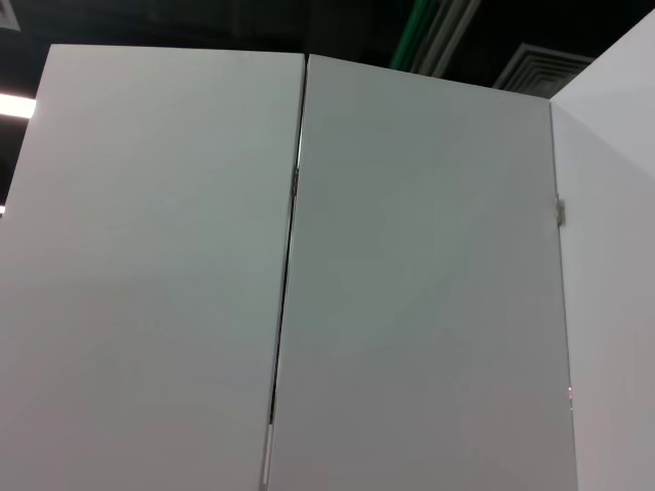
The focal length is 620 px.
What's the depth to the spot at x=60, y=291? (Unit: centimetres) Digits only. 80.2
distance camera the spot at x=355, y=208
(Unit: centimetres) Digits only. 89.9
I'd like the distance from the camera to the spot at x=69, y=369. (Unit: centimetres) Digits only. 76.3
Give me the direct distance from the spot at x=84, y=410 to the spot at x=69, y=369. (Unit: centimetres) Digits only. 5.5
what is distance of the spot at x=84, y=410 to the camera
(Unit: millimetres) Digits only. 746
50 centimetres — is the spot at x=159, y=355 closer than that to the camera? No.
